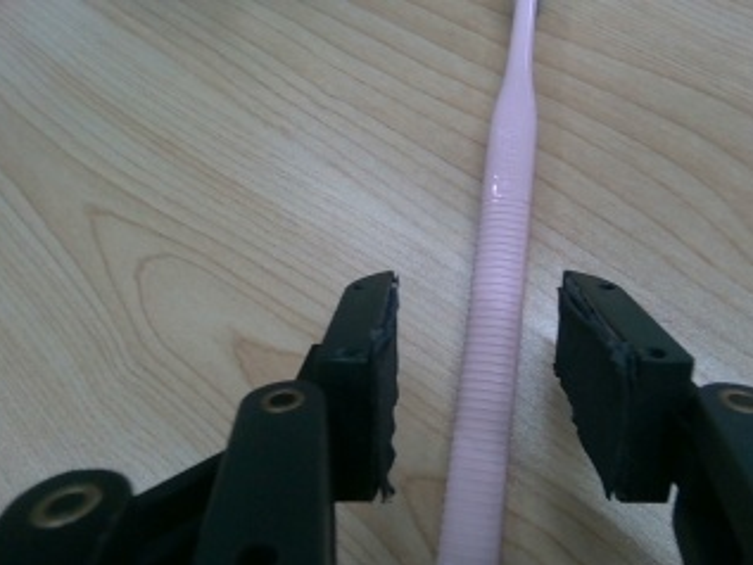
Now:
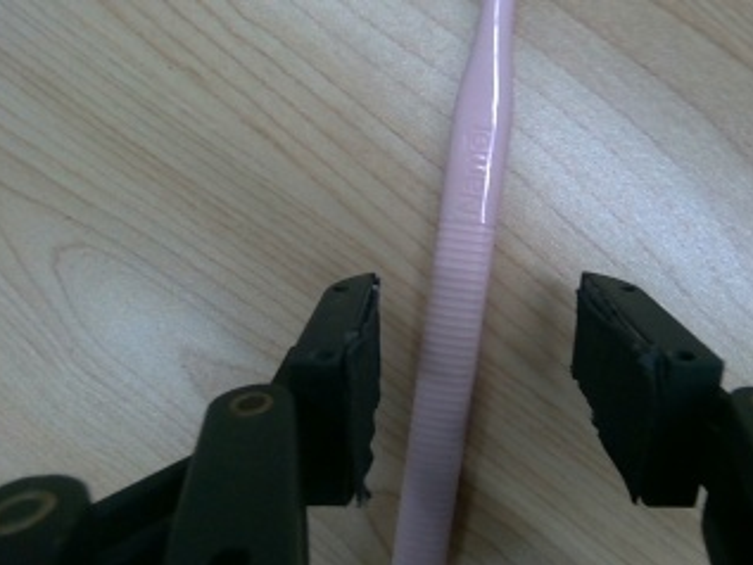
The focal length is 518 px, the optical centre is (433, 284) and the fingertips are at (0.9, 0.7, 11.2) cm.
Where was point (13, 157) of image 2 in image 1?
[127, 194]
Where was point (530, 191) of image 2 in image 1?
[557, 192]
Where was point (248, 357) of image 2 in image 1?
[299, 343]
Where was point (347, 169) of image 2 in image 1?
[401, 185]
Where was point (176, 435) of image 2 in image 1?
[217, 426]
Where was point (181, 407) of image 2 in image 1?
[228, 396]
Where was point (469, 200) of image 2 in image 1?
[506, 184]
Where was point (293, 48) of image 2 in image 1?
[362, 110]
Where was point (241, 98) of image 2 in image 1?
[318, 143]
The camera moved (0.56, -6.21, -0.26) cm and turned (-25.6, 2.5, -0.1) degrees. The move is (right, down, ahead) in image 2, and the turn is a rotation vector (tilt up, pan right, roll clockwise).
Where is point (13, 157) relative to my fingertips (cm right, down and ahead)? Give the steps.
In image 1: (127, 194)
Lens distortion: small
Corrected for the turn = (127, 194) rotated by (25.6, -2.5, 0.1) degrees = (25, -94)
Disparity in y = -94 - 157 = -251 px
Pixels from centre = -94 - 284 = -378 px
Depth = (focal length · move down - pixels from centre · move ahead) / disparity = (518 · (-6.21) - (-378) · (-0.26)) / (-251) = (-3216.78 - 98.28) / (-251) = -3315.06 / (-251) = 13.2 cm
Right of the camera = (x - centre x) · depth / focal length = (13 - 433) · 13.2 / 518 = -10.7 cm
Down from the camera = (y - centre y) · depth / focal length = (157 - 284) · 13.2 / 518 = -3.2 cm
From the fingertips = (right, down, depth) - fingertips = (-10.7, -3.2, 13.2) - (0.9, 0.7, 11.2) = (-11.6, -3.9, 2.0) cm
Between the fingers? no
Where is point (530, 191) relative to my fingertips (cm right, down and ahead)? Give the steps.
In image 1: (557, 192)
Lens distortion: small
Corrected for the turn = (557, 192) rotated by (25.6, -2.5, 0.1) degrees = (557, -85)
Disparity in y = -85 - 191 = -276 px
Pixels from centre = -85 - 284 = -369 px
Depth = (focal length · move down - pixels from centre · move ahead) / disparity = (518 · (-6.21) - (-369) · (-0.26)) / (-276) = (-3216.78 - 95.94) / (-276) = -3312.72 / (-276) = 12.0 cm
Right of the camera = (x - centre x) · depth / focal length = (530 - 433) · 12.0 / 518 = 2.2 cm
Down from the camera = (y - centre y) · depth / focal length = (191 - 284) · 12.0 / 518 = -2.2 cm
From the fingertips = (right, down, depth) - fingertips = (2.2, -2.2, 12.0) - (0.9, 0.7, 11.2) = (1.3, -2.9, 0.8) cm
Between the fingers? no
